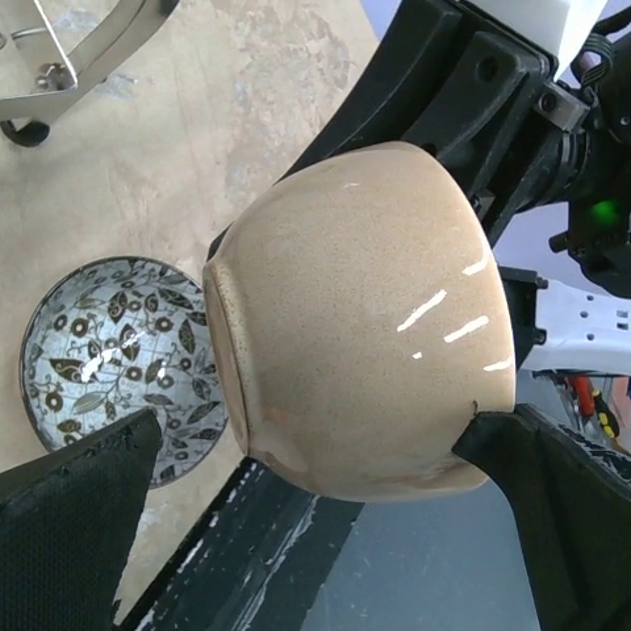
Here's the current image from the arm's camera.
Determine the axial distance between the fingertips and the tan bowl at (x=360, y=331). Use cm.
About 0.7 cm.
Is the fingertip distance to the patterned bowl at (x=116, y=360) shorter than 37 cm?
Yes.
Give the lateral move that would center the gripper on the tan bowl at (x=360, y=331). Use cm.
Probably 0.6 cm to the right.
